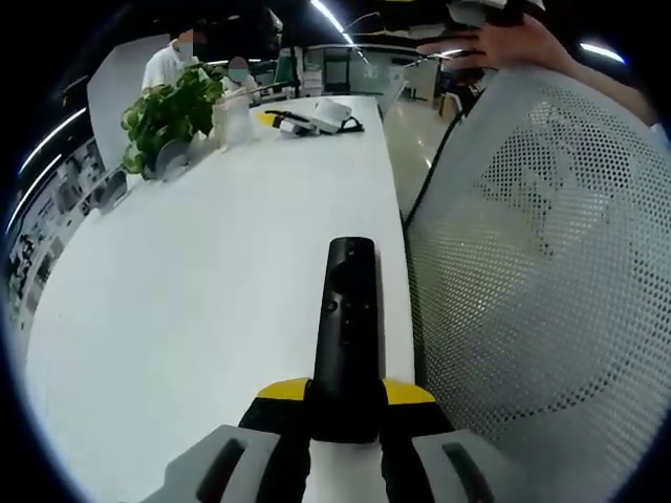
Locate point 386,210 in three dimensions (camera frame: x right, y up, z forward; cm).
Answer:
(4.3, 6.1, 22.9)

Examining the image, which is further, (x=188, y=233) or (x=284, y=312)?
(x=188, y=233)

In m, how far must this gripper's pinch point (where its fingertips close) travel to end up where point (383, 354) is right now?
0.03

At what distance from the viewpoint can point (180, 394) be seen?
0.345 ft

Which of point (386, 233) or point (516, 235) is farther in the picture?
point (386, 233)

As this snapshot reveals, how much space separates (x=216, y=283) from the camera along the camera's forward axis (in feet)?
0.56

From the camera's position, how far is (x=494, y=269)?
120 mm

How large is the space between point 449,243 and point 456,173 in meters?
0.06

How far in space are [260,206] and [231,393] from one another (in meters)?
0.20

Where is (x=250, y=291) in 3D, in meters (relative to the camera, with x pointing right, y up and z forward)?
(-0.077, -0.020, 0.165)

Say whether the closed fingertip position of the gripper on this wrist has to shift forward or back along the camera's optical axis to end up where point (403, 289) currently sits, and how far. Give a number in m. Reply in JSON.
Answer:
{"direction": "forward", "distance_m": 0.039}

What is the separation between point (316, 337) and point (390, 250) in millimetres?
97

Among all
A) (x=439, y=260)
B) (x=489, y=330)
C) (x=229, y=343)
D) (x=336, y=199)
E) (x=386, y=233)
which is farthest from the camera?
(x=336, y=199)

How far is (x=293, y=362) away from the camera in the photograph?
129mm

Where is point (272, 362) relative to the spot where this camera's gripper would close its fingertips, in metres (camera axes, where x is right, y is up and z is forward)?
(-0.046, -0.011, 0.004)

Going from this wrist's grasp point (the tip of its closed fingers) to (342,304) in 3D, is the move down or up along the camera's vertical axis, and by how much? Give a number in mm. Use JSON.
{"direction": "up", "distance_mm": 29}

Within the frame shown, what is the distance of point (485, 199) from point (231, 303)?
0.687ft

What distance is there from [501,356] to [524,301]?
0.04 metres

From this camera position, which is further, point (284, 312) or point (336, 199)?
point (336, 199)

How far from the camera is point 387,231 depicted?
0.21 meters

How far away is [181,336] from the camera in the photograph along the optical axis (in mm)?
135

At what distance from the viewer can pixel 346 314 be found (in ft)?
0.39

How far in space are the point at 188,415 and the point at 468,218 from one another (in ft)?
0.82

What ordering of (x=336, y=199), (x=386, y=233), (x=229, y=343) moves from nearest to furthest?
(x=229, y=343) → (x=386, y=233) → (x=336, y=199)

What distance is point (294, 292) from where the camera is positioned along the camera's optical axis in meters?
0.16

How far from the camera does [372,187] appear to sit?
26.2 cm

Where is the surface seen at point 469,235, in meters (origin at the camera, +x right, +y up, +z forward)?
(0.092, 0.024, 0.146)
